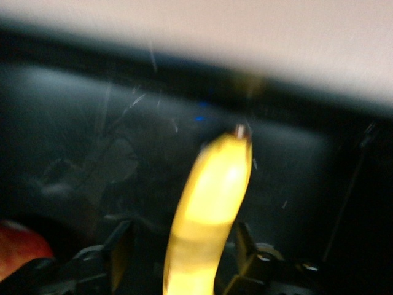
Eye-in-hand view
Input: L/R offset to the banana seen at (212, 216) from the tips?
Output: 1.8 cm right.
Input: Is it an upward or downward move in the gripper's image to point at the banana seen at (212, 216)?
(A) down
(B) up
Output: (B) up
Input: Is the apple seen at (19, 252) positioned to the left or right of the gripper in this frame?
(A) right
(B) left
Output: (B) left
